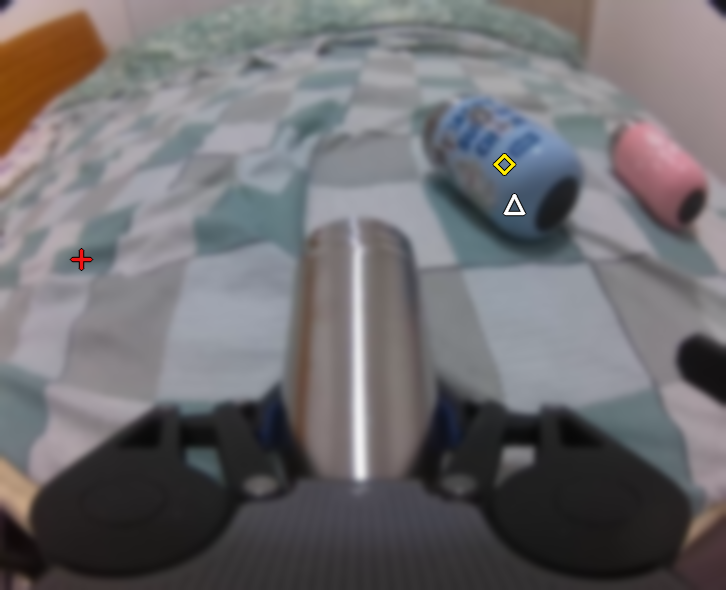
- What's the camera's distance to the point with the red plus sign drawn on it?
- 22.3 cm.
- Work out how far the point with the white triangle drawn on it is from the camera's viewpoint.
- 18.8 cm.
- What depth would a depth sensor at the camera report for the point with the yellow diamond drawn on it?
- 18.2 cm.
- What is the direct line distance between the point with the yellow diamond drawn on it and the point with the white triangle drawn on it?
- 2.6 cm.
